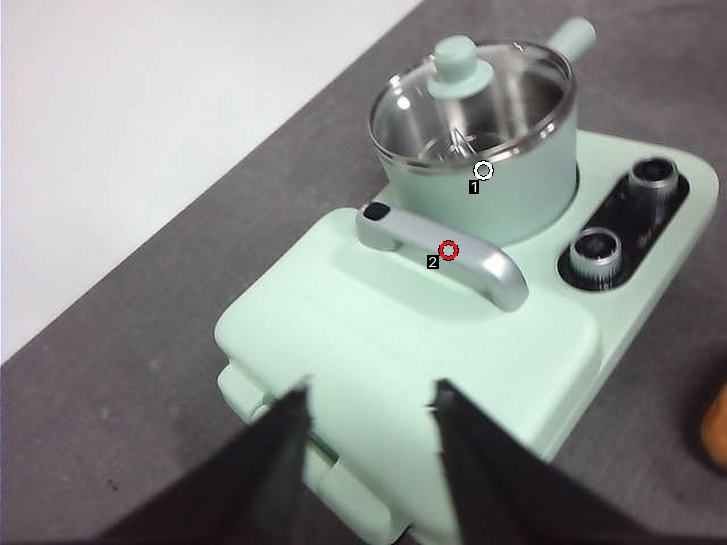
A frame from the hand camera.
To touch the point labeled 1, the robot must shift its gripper 3.0 inches right, 0.5 inches up and 9.6 inches forward.
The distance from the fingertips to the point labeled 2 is 8.4 inches.
